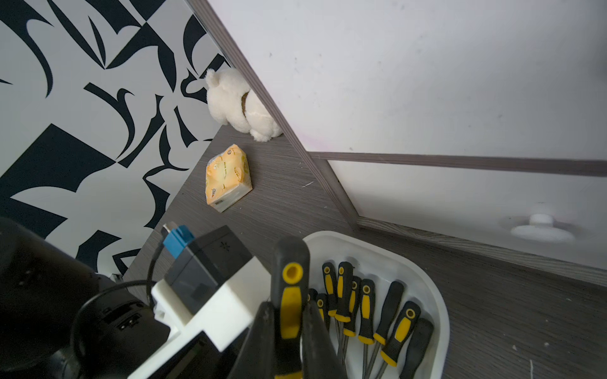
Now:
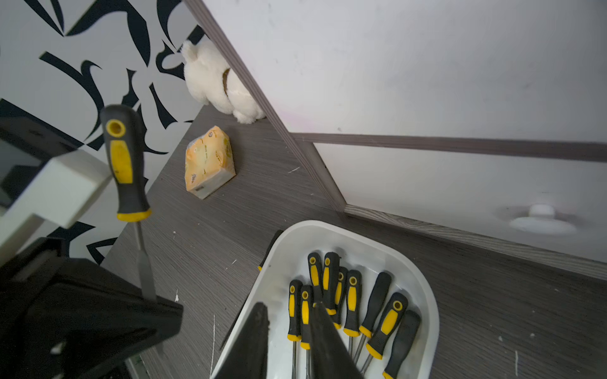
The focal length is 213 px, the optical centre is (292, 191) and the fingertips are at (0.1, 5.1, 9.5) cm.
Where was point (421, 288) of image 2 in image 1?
[433, 298]
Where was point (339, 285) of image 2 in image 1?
[353, 294]
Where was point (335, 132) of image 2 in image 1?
[347, 151]
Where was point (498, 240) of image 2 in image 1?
[507, 250]
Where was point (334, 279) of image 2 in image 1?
[348, 287]
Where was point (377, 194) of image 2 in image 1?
[387, 206]
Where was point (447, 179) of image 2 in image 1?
[451, 191]
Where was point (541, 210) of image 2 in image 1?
[540, 219]
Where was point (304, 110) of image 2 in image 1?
[321, 133]
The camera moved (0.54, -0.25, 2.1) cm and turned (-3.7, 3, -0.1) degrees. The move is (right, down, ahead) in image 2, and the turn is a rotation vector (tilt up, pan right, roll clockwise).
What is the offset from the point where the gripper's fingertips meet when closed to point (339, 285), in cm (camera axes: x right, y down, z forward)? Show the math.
Match in image 1: (353, 294)
Lens distortion: small
Corrected for the turn = (353, 294) rotated by (3.7, -3, 0.1) degrees = (339, 276)
Shift in y = 276 - 285 = -9 px, too small to triangulate
Depth ≈ 23.6 cm
Right of the camera ≈ 5.2 cm
Down from the camera ≈ 9.8 cm
Offset = (right, down, depth) - fingertips = (5.2, 9.8, 23.6) - (0.1, 5.1, 9.5) = (5.1, 4.7, 14.1) cm
Between the fingers? no
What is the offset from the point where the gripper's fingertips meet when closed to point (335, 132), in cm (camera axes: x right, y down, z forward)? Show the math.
Match in image 1: (347, 151)
Lens distortion: small
Corrected for the turn = (347, 151) rotated by (3.7, -3, 0.1) degrees = (336, 137)
Shift in y = 137 - 132 = 5 px, too small to triangulate
Depth ≈ 13.3 cm
Right of the camera ≈ 2.7 cm
Down from the camera ≈ -3.4 cm
Offset = (right, down, depth) - fingertips = (2.7, -3.4, 13.3) - (0.1, 5.1, 9.5) = (2.6, -8.5, 3.8) cm
Between the fingers? no
